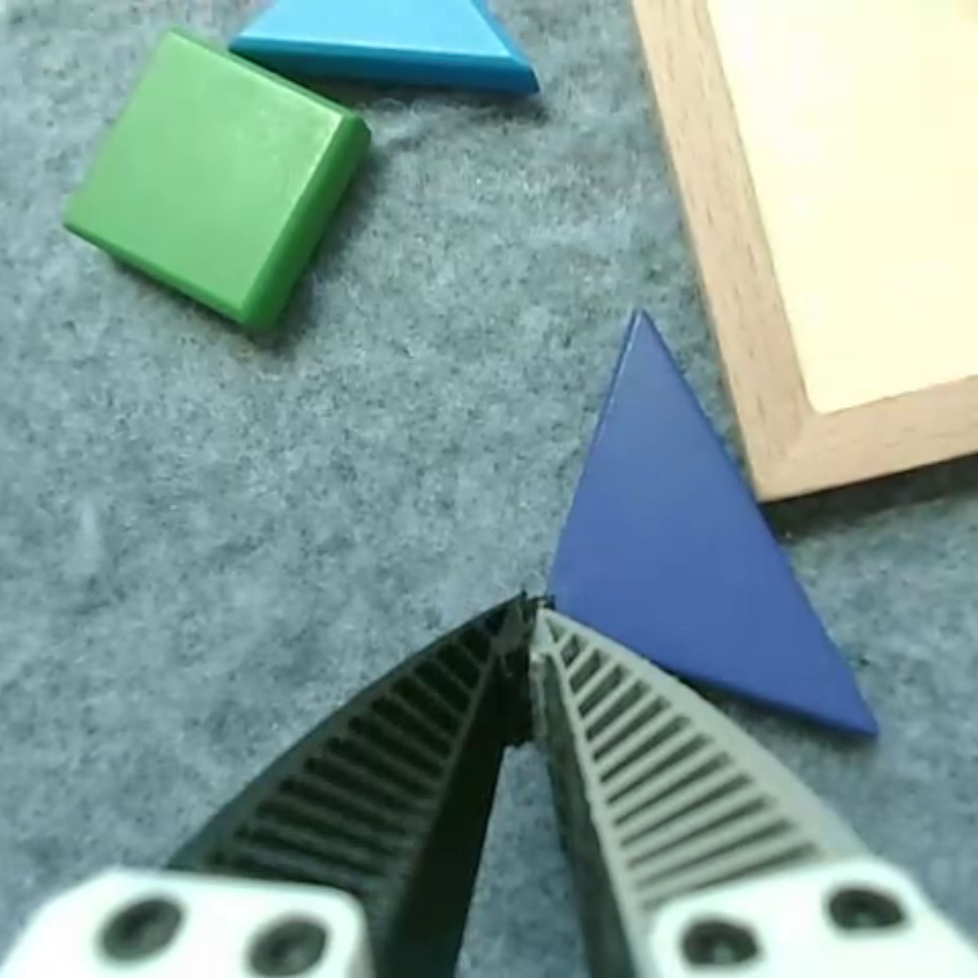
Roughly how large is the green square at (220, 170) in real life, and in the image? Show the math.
Actual size ≈ 3.4 cm
Opposite edges: (162, 279), (272, 74)
Size in pixels = √((272 − 162)² + (279 − 74)²) = 233 px
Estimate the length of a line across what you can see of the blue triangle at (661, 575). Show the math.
Actual size ≈ 2.8 cm
Opposite edges: (582, 620), (762, 520)
Size in pixels = √((762 − 582)² + (620 − 520)²) = 206 px
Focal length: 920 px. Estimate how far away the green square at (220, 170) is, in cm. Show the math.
Depth = focal length × actual size / size in pixels = 920 × 3.4 / 233 = 13.4 cm
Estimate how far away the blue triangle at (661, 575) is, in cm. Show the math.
Depth = focal length × actual size / size in pixels = 920 × 2.8 / 206 = 12.5 cm
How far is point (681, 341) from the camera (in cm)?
13.5
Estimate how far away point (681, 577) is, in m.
0.124
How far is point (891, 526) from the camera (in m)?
0.129
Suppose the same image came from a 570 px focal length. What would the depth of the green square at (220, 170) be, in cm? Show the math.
Depth = focal length × actual size / size in pixels = 570 × 3.4 / 233 = 8.3 cm
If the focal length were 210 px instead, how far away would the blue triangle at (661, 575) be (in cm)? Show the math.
Depth = focal length × actual size / size in pixels = 210 × 2.8 / 206 = 2.9 cm
